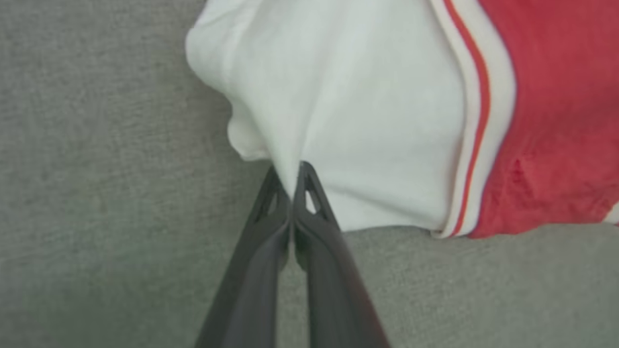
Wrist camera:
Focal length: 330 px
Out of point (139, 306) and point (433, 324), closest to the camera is point (139, 306).
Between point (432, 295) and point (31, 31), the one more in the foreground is point (31, 31).
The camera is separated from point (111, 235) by 0.10 m.
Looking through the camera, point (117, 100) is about 0.10 m away.
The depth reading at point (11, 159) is 0.09 m.
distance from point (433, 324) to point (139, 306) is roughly 0.12 m
